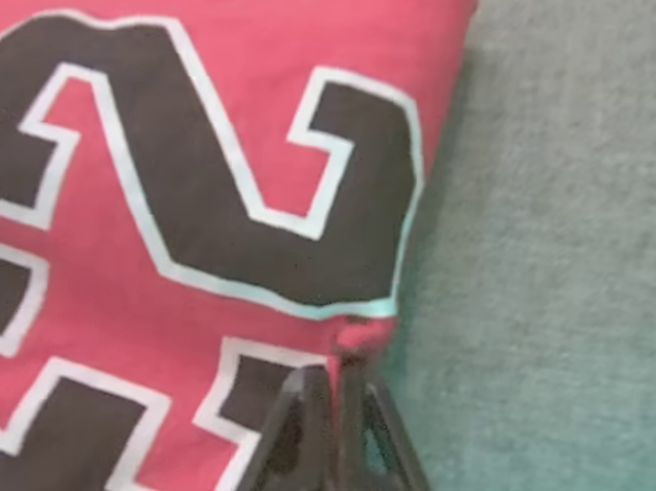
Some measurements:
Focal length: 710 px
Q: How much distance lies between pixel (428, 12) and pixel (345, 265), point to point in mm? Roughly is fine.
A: 47 mm
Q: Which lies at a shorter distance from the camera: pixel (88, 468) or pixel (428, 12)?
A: Pixel (88, 468)
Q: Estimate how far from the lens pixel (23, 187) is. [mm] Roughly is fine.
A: 102 mm
